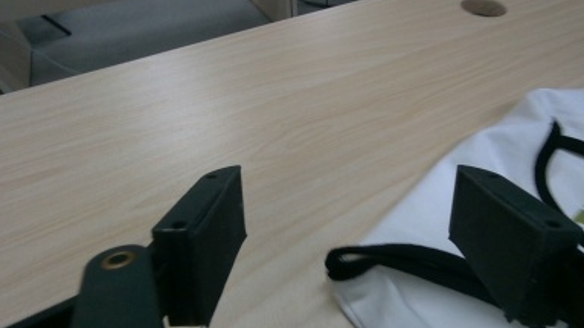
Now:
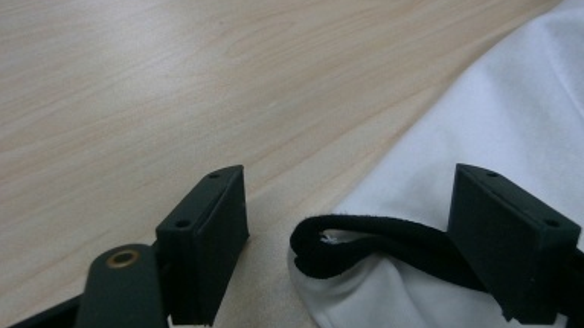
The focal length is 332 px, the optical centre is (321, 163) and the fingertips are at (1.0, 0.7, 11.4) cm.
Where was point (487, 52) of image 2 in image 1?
[454, 149]
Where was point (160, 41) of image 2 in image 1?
[243, 136]
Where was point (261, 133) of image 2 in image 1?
[310, 199]
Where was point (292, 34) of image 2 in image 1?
[330, 133]
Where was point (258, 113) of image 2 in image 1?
[308, 186]
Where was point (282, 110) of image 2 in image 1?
[324, 184]
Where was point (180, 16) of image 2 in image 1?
[255, 119]
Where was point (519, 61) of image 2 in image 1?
[470, 157]
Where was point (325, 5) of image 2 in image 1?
[352, 114]
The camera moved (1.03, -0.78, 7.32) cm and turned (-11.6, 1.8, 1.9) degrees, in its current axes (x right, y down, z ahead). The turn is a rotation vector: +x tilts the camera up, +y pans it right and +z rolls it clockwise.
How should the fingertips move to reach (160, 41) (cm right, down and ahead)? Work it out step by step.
Same point in image 1: (243, 136)
Lens distortion: small
With the camera's turn undone = (243, 136) rotated by (11.6, -1.8, -1.9) degrees = (227, 69)
Parallax in x = 227 − 160 = 67 px
Pixels from centre = 227 − 321 = -94 px
Depth = (focal length × move right − pixels from centre × move ahead) / parallax = (332 × 1.03 − (-94) × 7.32) / 67 = (341.96 − (-688.08)) / 67 = 1030.04 / 67 = 15.4 cm
Right of the camera = (x − centre x) × depth / focal length = (160 − 321) × 15.4 / 332 = -7.5 cm
Down from the camera = (y − centre y) × depth / focal length = (41 − 163) × 15.4 / 332 = -5.7 cm
Offset = (right, down, depth) − fingertips = (-7.5, -5.7, 15.4) − (1.0, 0.7, 11.4) = (-8.5, -6.4, 4.0) cm
Between the fingers? no
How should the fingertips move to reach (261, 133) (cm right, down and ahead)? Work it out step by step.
Same point in image 1: (310, 199)
Lens distortion: small
With the camera's turn undone = (310, 199) rotated by (11.6, -1.8, -1.9) degrees = (300, 132)
Parallax in x = 300 − 261 = 39 px
Pixels from centre = 300 − 321 = -21 px
Depth = (focal length × move right − pixels from centre × move ahead) / parallax = (332 × 1.03 − (-21) × 7.32) / 39 = (341.96 − (-153.72)) / 39 = 495.68 / 39 = 12.7 cm
Right of the camera = (x − centre x) × depth / focal length = (261 − 321) × 12.7 / 332 = -2.3 cm
Down from the camera = (y − centre y) × depth / focal length = (133 − 163) × 12.7 / 332 = -1.1 cm
Offset = (right, down, depth) − fingertips = (-2.3, -1.1, 12.7) − (1.0, 0.7, 11.4) = (-3.3, -1.8, 1.3) cm
Between the fingers? no
